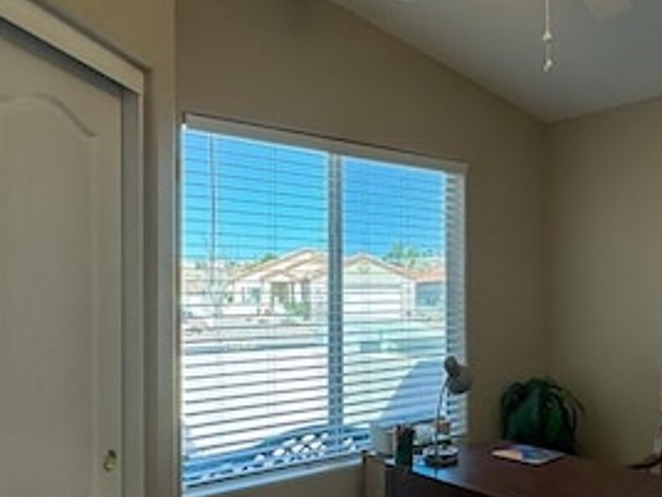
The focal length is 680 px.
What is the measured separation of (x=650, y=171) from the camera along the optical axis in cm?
339

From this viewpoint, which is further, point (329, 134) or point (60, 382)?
point (329, 134)

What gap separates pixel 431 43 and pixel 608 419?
2224 millimetres

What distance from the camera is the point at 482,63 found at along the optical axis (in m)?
3.50

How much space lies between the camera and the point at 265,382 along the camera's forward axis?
120 inches

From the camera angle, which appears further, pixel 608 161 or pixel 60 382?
pixel 608 161

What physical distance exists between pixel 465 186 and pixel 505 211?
1.08 ft

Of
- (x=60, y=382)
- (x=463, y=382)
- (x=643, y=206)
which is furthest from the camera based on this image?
(x=643, y=206)

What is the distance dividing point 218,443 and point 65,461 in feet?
3.32

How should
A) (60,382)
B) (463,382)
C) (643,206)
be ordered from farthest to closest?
1. (643,206)
2. (463,382)
3. (60,382)

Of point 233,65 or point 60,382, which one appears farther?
point 233,65

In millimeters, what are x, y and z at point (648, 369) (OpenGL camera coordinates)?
(1692, -643, -3334)

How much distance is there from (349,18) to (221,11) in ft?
2.17

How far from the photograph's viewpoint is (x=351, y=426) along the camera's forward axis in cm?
328

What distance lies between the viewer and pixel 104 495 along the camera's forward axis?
2.10 metres

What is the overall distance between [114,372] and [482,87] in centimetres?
254

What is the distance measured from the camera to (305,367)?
3147mm

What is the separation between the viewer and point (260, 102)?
303cm

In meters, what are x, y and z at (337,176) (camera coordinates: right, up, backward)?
(0.06, 0.33, -3.28)

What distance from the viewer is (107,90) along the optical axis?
86.7 inches

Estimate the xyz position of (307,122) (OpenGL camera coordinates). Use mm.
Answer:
(-69, 553, -3158)

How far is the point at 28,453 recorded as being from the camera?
182 centimetres

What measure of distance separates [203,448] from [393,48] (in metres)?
2.08
